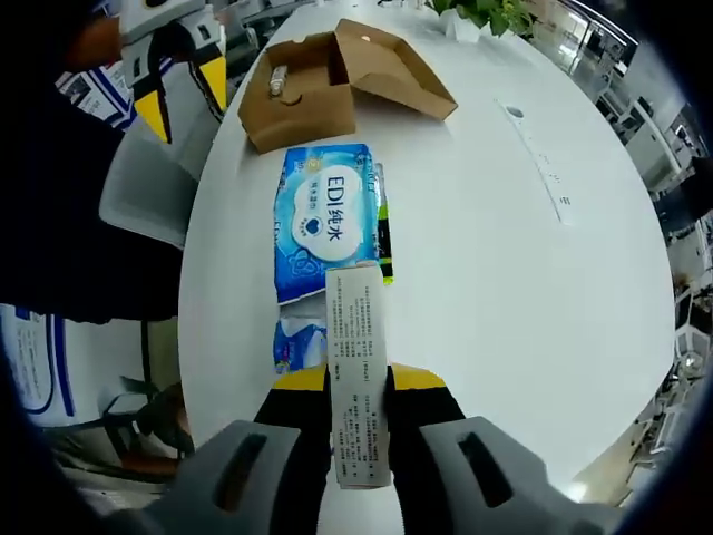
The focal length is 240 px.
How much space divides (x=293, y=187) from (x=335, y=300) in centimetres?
18.6

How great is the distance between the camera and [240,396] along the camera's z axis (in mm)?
222

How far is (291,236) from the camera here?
0.780 feet

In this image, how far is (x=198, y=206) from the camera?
0.306 meters

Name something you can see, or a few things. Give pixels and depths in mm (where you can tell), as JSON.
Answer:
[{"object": "white tabletop", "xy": [501, 255], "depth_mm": 244}, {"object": "brown shoe box", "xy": [301, 95], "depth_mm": 235}, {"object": "slim white carton", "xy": [358, 368], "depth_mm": 101}, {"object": "green plant", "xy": [491, 12]}, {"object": "smaller blue soft pack", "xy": [299, 340], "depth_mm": 190}]

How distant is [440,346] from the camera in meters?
0.223

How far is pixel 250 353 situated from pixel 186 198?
0.941 ft

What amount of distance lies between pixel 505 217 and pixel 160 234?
1.591ft

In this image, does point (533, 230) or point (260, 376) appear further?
point (533, 230)

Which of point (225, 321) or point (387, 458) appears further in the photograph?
point (225, 321)

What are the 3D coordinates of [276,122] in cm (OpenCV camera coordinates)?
(-11.0, -19.3, 26.5)

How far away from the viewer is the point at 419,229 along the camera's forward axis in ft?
0.858

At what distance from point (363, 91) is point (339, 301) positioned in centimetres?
40.6

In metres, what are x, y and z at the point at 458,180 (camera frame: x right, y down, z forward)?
(0.134, -0.111, 0.277)

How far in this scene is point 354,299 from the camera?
4.45 inches

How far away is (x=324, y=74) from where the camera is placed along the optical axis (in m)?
0.381

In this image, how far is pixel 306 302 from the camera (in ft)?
0.733

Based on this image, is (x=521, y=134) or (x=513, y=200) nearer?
(x=513, y=200)
